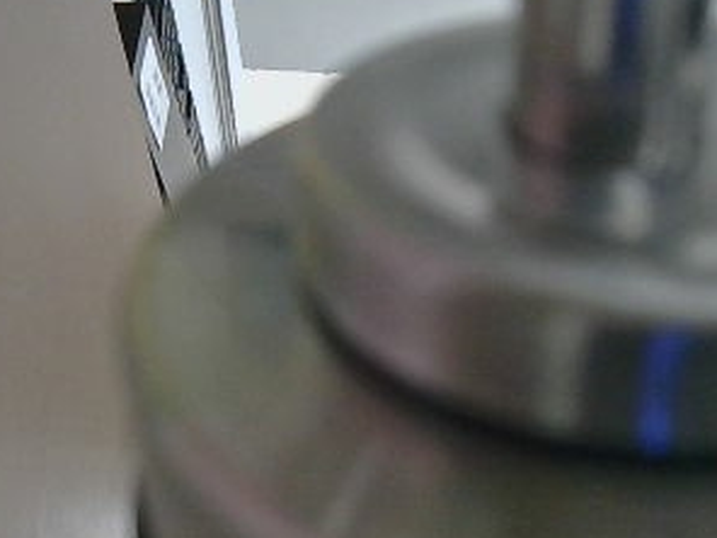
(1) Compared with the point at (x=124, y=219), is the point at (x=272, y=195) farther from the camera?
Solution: No.
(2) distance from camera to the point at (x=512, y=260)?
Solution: 0.127m.
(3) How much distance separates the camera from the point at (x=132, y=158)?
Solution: 0.688m.
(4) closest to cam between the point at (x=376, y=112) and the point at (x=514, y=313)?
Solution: The point at (x=514, y=313).
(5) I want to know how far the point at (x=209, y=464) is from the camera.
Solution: 0.127m.
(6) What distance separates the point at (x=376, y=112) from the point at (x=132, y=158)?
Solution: 0.552m.
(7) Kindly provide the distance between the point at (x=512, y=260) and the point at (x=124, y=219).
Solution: 0.571m.
